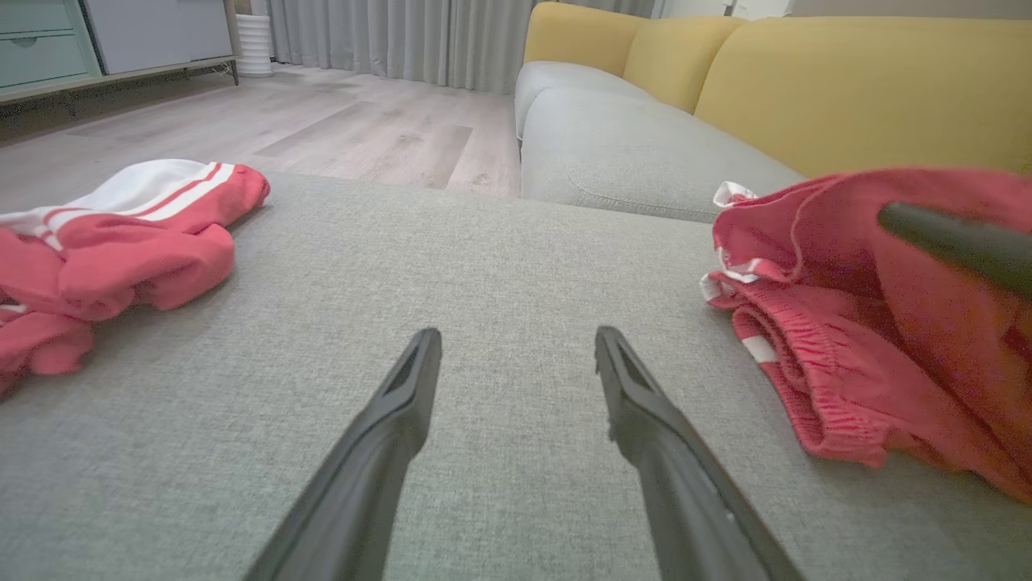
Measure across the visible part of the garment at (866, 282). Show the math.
Physical size ~ 12.5 cm
Edges: (866, 171), (866, 465)
Size in pixels = 465 - 171 = 294 px
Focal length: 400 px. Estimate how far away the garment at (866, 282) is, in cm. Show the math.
Distance from the camera = focal length * physical size / size in pixels = 400 * 12.5 / 294 = 17.0 cm
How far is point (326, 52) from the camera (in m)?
3.14
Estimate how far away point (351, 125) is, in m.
1.90
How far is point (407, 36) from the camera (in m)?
3.09
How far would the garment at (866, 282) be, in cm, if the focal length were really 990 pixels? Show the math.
Distance from the camera = focal length * physical size / size in pixels = 990 * 12.5 / 294 = 42.1 cm
